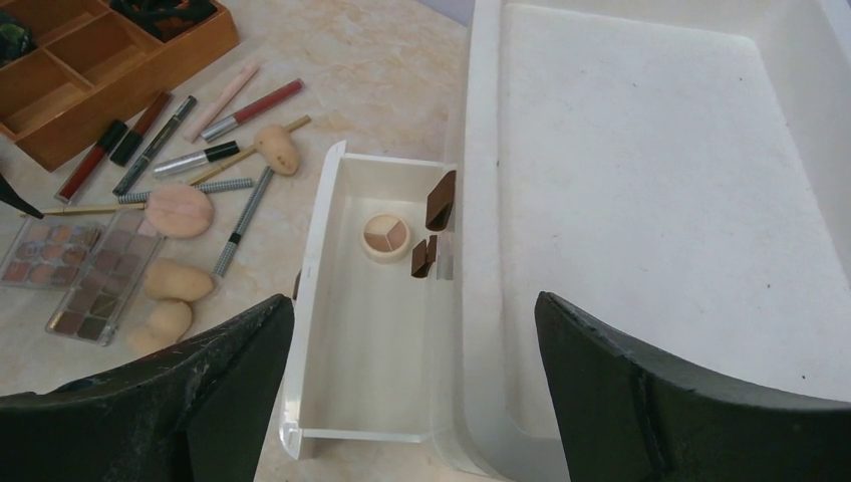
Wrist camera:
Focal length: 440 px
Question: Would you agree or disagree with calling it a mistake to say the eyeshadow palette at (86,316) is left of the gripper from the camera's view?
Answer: disagree

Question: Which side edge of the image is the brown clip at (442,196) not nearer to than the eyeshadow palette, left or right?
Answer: left

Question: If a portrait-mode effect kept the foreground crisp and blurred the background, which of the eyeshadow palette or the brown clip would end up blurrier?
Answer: the eyeshadow palette

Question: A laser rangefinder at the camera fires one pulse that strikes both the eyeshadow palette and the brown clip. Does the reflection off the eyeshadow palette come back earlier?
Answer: no

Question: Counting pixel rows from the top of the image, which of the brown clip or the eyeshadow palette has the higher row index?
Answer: the eyeshadow palette

